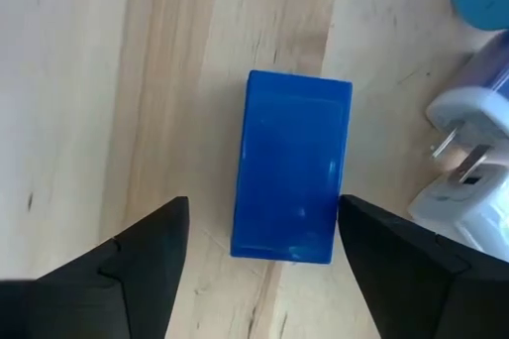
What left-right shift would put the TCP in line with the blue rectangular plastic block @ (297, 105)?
0.008 m to the right
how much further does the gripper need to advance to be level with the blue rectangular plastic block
0.006 m
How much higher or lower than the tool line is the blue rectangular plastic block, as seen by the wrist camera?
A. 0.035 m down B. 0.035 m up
B. 0.035 m up
